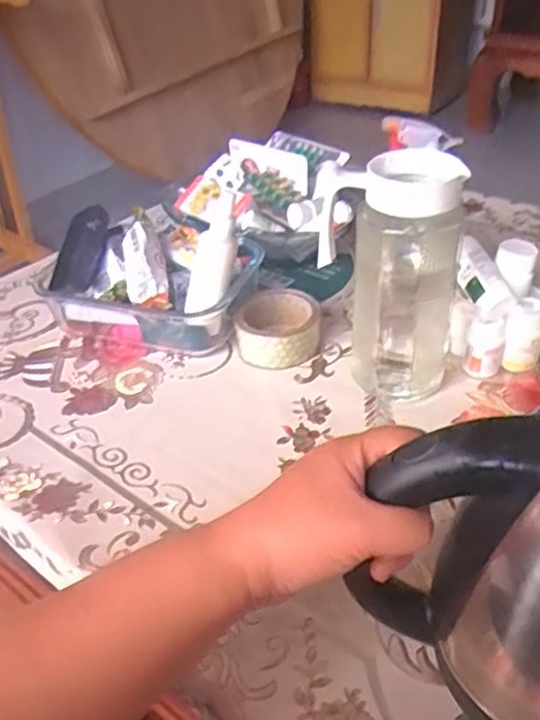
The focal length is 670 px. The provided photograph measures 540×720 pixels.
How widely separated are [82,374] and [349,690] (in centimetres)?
41.4

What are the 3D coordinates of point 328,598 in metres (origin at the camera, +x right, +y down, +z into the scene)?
(0.041, 0.165, 0.452)

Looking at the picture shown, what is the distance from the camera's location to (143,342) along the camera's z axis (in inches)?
27.63

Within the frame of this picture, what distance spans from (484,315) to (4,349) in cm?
49.2

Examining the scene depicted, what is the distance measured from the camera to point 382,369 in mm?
638

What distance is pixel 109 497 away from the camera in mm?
538

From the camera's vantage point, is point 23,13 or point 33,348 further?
point 23,13

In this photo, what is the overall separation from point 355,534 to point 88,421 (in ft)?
1.225

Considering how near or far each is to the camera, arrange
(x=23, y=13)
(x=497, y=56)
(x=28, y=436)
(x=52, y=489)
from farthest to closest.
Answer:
(x=497, y=56) → (x=23, y=13) → (x=28, y=436) → (x=52, y=489)

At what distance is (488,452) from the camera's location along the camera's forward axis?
31.1 centimetres

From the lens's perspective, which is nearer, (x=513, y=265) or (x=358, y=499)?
(x=358, y=499)

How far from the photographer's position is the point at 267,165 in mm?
846

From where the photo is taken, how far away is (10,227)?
81.66 inches

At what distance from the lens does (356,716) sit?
0.381m

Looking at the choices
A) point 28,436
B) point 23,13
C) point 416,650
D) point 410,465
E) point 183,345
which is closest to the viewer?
point 410,465

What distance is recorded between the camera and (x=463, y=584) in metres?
0.363

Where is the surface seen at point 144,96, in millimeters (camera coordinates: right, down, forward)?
(-379, -792, 2070)

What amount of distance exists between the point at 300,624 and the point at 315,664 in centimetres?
3.0

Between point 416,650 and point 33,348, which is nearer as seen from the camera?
point 416,650

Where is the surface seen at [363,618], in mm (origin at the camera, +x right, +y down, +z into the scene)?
(63, 174, 438)

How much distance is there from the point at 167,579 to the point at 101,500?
0.235 meters

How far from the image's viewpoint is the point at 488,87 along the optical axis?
2554 millimetres

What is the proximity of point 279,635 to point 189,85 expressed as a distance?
209.1cm
